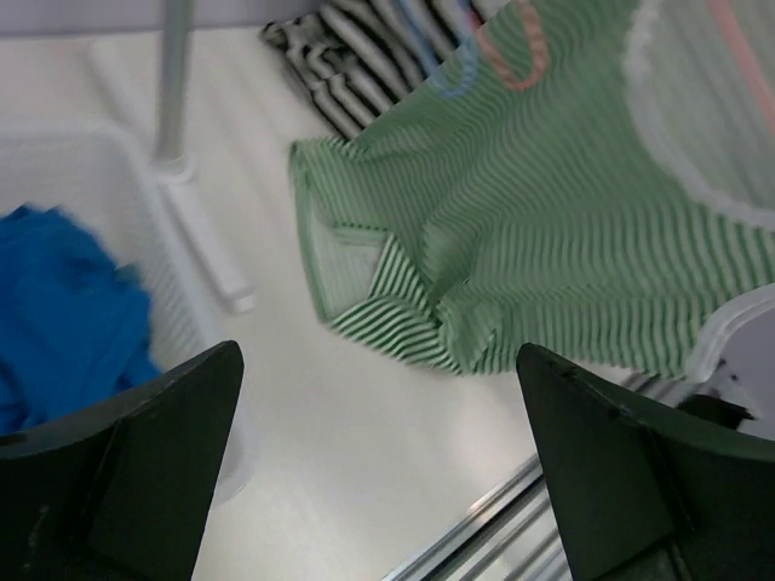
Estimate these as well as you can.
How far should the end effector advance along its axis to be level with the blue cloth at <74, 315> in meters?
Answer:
0.120 m
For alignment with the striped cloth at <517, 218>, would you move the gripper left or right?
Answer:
right
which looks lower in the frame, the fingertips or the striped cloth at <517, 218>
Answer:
the fingertips
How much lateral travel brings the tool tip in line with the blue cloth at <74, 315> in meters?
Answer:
left by 0.222 m
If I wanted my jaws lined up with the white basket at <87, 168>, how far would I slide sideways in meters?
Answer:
left by 0.277 m
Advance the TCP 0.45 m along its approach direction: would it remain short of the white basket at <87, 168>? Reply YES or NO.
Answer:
NO
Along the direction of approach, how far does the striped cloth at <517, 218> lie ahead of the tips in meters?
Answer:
0.258 m
